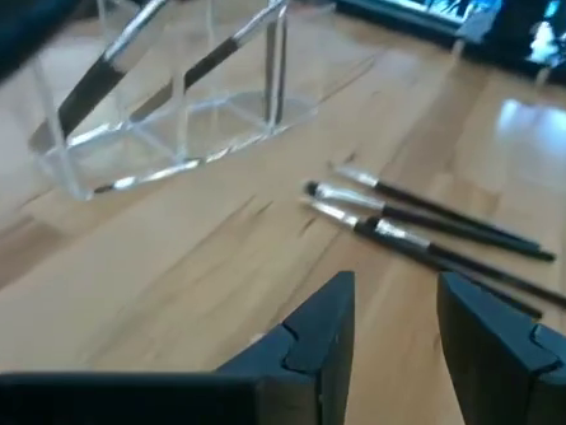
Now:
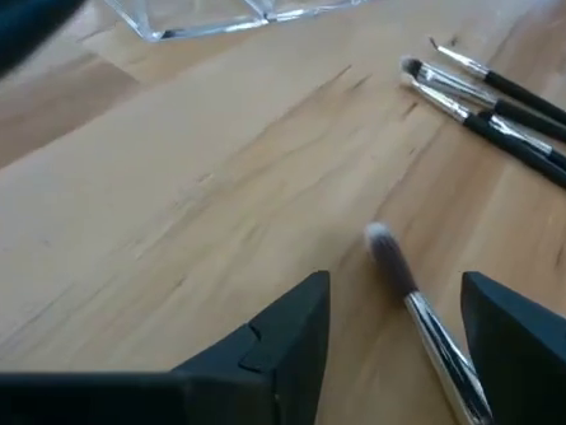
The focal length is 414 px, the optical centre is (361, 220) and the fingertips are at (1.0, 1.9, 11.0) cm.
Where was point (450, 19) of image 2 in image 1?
[350, 140]
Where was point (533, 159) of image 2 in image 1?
[415, 253]
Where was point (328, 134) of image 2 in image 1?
[233, 258]
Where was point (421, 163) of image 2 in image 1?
[316, 270]
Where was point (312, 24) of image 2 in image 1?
[225, 163]
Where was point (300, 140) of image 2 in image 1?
[208, 267]
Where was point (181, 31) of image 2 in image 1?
[108, 186]
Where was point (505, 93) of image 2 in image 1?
[393, 197]
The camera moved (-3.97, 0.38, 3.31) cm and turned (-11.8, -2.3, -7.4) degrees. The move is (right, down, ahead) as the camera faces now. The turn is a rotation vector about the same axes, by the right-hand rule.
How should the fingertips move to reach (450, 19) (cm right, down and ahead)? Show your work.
In image 1: (350, 140)
Lens distortion: small
Corrected for the turn = (350, 140) rotated by (11.8, 2.3, 7.4) degrees = (383, 47)
Disparity in x = 383 - 450 = -67 px
Pixels from centre = 383 - 361 = 22 px
Depth = (focal length * move right - pixels from centre * move ahead) / disparity = (414 * (-3.97) - 22 * 3.31) / (-67) = (-1643.58 - 72.82) / (-67) = -1716.4 / (-67) = 25.6 cm
Right of the camera ≈ 5.6 cm
Down from the camera ≈ -12.5 cm
Offset = (right, down, depth) - fingertips = (5.6, -12.5, 25.6) - (1.0, 1.9, 11.0) = (4.6, -14.4, 14.6) cm
Is that point where the fingertips would close? no
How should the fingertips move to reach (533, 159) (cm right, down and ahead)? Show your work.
In image 1: (415, 253)
Lens distortion: small
Corrected for the turn = (415, 253) rotated by (11.8, 2.3, 7.4) degrees = (433, 175)
Disparity in x = 433 - 533 = -100 px
Pixels from centre = 433 - 361 = 72 px
Depth = (focal length * move right - pixels from centre * move ahead) / disparity = (414 * (-3.97) - 72 * 3.31) / (-100) = (-1643.58 - 238.32) / (-100) = -1881.9 / (-100) = 18.8 cm
Right of the camera = (x - centre x) * depth / focal length = (533 - 361) * 18.8 / 414 = 7.8 cm
Down from the camera = (y - centre y) * depth / focal length = (159 - 220) * 18.8 / 414 = -2.8 cm
Offset = (right, down, depth) - fingertips = (7.8, -2.8, 18.8) - (1.0, 1.9, 11.0) = (6.8, -4.7, 7.8) cm
Is that point where the fingertips would close? no
